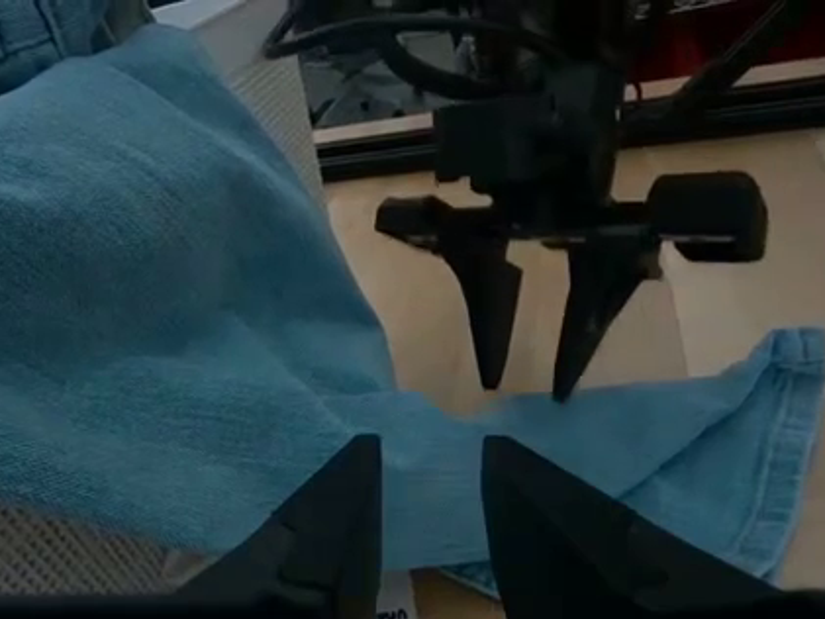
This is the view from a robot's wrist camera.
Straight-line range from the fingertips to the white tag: nineteen centimetres.
